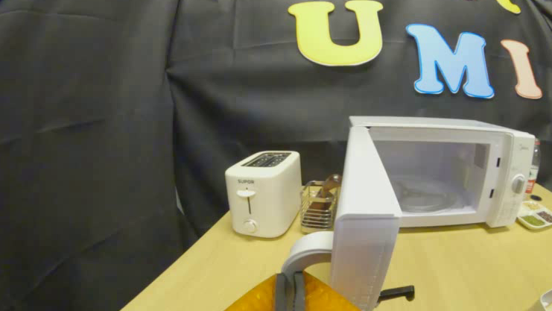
Camera-to-spot at pixel (211, 64) range? approx. 32.2 inches
Camera-to-spot at pixel (474, 74) range? approx. 24.3 inches
Camera-to-spot at pixel (343, 156) range? approx. 31.2 inches
Camera-to-spot at pixel (261, 163) range? approx. 23.9 inches
